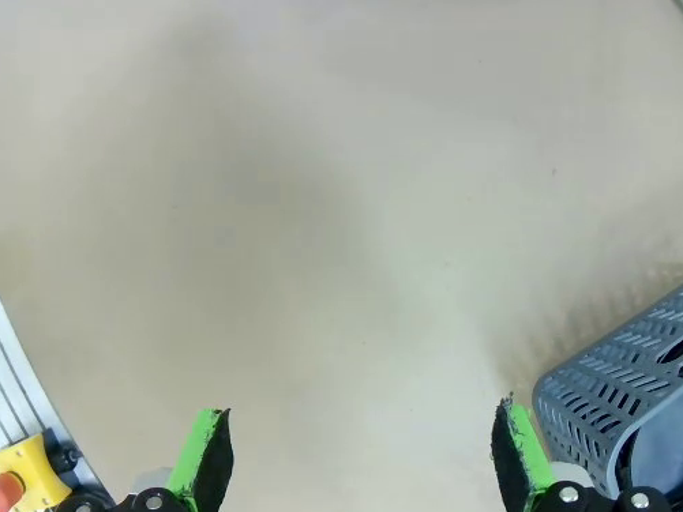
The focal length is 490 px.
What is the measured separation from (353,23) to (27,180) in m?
0.255

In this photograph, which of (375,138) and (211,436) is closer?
(211,436)

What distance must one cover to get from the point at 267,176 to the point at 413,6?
6.09 inches

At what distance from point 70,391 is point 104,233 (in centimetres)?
11.7

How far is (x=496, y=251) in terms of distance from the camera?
1.026ft

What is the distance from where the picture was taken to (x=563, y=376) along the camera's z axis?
11.63 inches

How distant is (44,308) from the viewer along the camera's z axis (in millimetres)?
308

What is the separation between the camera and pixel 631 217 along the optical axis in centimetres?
31.4

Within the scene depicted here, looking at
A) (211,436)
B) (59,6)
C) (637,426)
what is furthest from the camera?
(59,6)

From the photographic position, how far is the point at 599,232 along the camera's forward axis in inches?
12.34

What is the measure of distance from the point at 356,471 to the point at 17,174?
0.325m

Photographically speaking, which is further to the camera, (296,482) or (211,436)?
(296,482)

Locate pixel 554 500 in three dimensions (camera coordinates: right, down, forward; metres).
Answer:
(0.043, 0.049, 0.084)

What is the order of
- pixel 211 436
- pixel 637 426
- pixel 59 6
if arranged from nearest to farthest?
pixel 211 436 < pixel 637 426 < pixel 59 6

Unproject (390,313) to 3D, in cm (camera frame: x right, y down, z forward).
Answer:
(3.1, 3.7, 31.2)

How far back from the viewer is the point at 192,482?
9.9 centimetres

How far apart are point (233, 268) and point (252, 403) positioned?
0.293 feet

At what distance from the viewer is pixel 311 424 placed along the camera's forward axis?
0.313m

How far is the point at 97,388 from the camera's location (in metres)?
0.310

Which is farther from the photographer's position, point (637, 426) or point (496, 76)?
point (496, 76)

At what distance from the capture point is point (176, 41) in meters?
0.306

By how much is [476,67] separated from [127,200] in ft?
0.820

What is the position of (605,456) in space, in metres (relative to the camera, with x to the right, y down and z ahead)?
(0.123, 0.093, 0.193)
